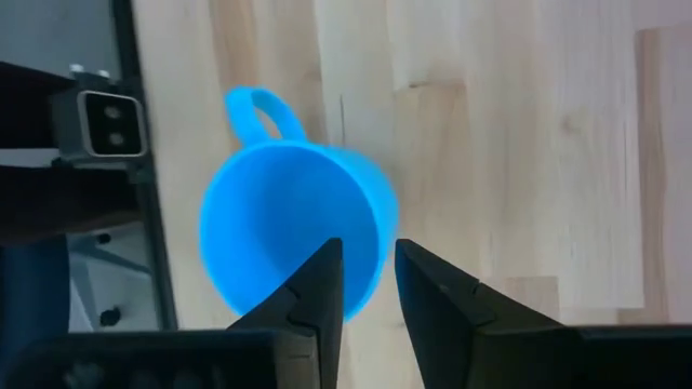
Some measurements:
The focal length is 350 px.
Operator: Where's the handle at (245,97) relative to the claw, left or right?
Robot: Pretty sure it's left.
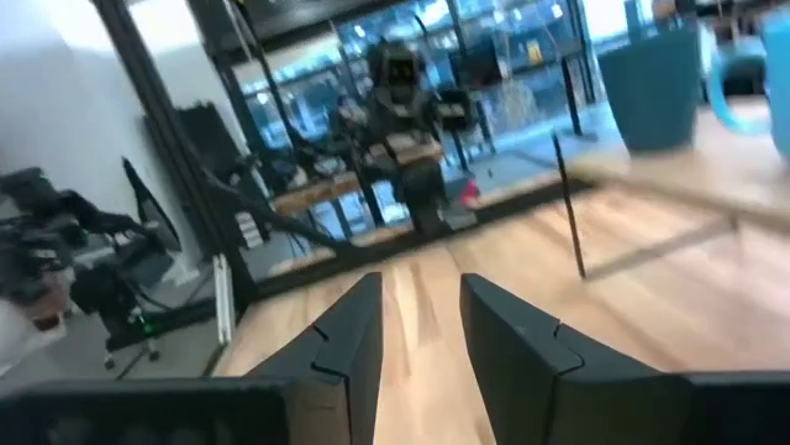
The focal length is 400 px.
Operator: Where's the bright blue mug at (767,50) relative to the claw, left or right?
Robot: Pretty sure it's right.
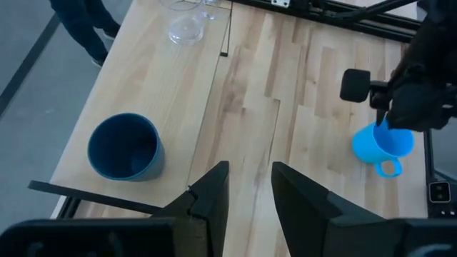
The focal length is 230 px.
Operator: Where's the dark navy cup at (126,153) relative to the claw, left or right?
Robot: Pretty sure it's left.
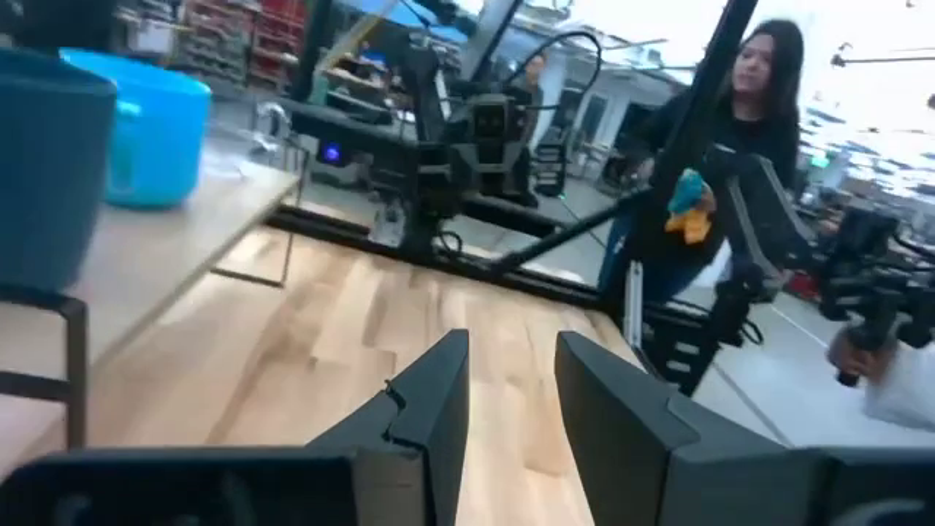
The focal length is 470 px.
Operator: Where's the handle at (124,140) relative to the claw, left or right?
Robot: Pretty sure it's left.
